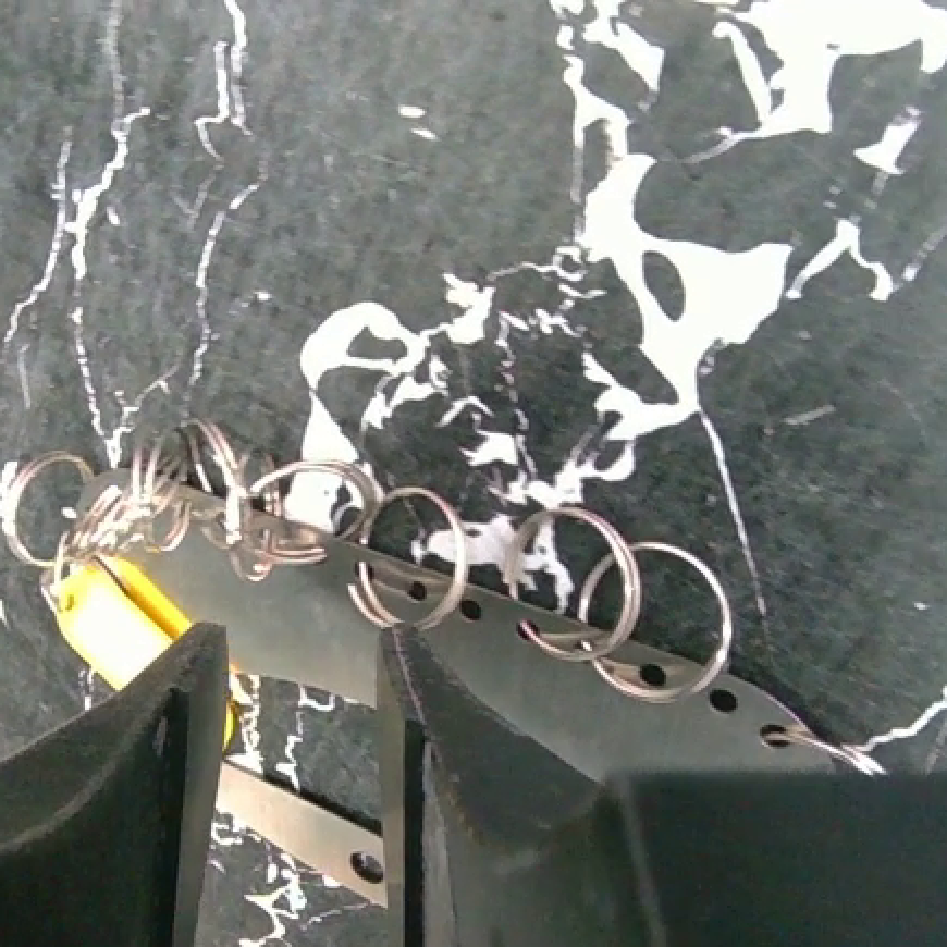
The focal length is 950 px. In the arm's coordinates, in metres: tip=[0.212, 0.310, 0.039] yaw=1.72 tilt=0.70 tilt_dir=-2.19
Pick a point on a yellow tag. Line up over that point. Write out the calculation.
Yellow tag: at (123, 621)
Going straight down, the gripper lands at: (367, 586)
Error right in the picture: about -0.057 m
Error up in the picture: about -0.022 m
Picture right, in the arm's axes = (cos(yaw), sin(yaw)) = (cos(1.72), sin(1.72)) = (-0.149, 0.989)
Picture up, in the arm's axes = (-sin(yaw), cos(yaw)) = (-0.989, -0.149)
Move = error right * picture right + error up * picture up = -0.057 * (-0.149, 0.989) + (-0.022) * (-0.989, -0.149) = (0.030, -0.053) m
New position = tip + move = (0.212, 0.310) + (0.030, -0.053) = (0.242, 0.257) m
Distance to move = sqrt(0.030^2 + (-0.053)^2) = 0.061 m
Lined up before the move (within 0.02 m)? 0.061 >= 0.02, so no
